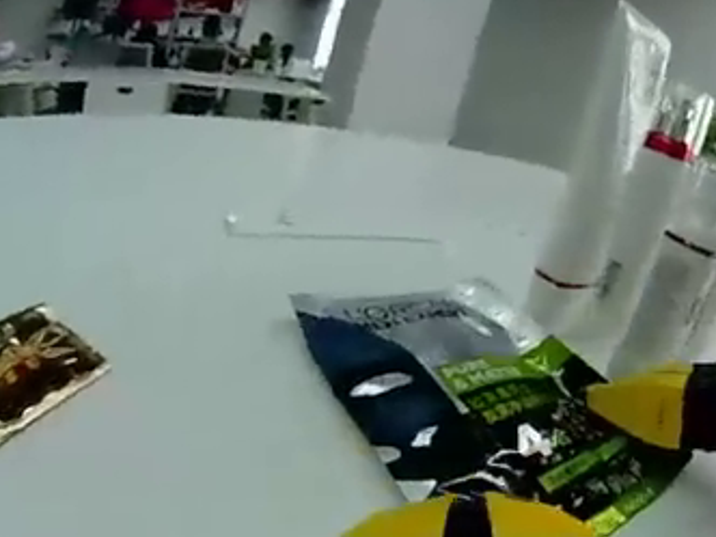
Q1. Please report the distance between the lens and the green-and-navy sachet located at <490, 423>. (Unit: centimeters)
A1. 15.7

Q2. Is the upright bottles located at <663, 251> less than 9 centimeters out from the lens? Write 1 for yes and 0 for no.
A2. 0

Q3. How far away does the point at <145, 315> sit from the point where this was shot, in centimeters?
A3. 19.6

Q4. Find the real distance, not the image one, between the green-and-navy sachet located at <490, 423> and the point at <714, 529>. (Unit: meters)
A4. 0.103

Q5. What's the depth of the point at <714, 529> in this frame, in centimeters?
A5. 11.2

